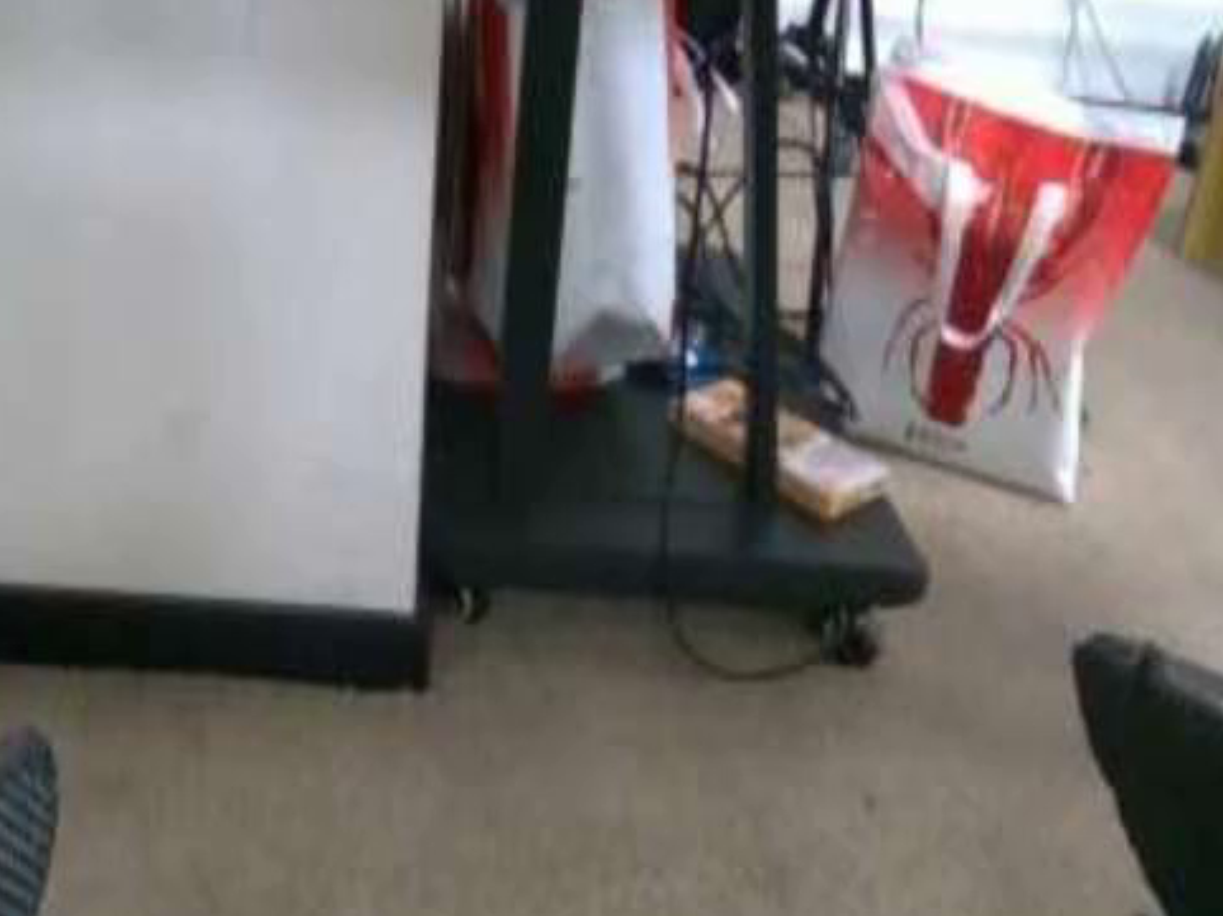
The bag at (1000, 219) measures twenty-six centimetres across.
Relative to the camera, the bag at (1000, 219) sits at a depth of one hundred twenty-two centimetres.
